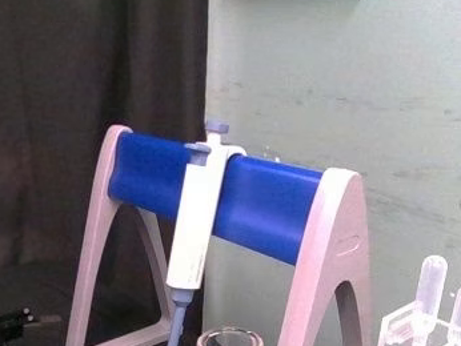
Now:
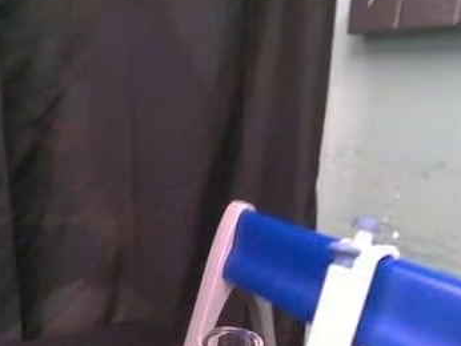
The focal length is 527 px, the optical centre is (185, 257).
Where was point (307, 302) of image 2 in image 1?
[176, 204]
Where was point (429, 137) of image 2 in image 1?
[299, 67]
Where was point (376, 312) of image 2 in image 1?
[230, 203]
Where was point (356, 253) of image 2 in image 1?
[207, 151]
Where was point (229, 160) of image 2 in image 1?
[120, 98]
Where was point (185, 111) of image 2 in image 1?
[72, 50]
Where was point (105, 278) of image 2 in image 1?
[8, 220]
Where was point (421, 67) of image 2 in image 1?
[288, 1]
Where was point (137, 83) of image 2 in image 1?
[20, 22]
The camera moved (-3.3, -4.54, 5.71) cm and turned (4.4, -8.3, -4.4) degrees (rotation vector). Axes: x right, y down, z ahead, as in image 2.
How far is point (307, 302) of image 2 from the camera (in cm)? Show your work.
Match in image 1: (176, 204)
Lens distortion: small
With the camera's turn undone = (176, 204) rotated by (-4.4, 8.3, 4.4) degrees = (255, 247)
Parallax in y = 247 − 302 = -55 px
Pixels from centre = 247 − 257 = -10 px
Depth = (focal length × move down − pixels from centre × move ahead) ÷ parallax = (527 × (-4.54) − (-10) × 5.71) ÷ (-55) = (-2392.58 − (-57.1)) ÷ (-55) = -2335.48 ÷ (-55) = 42.5 cm
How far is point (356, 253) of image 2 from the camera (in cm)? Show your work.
Match in image 1: (207, 151)
Lens distortion: small
With the camera's turn undone = (207, 151) rotated by (-4.4, 8.3, 4.4) degrees = (290, 196)
Parallax in x = 290 − 356 = -66 px
Pixels from centre = 290 − 185 = 105 px
Depth = (focal length × move right − pixels from centre × move ahead) ÷ parallax = (527 × (-3.3) − 105 × 5.71) ÷ (-66) = (-1739.1 − 599.55) ÷ (-66) = -2338.65 ÷ (-66) = 35.4 cm
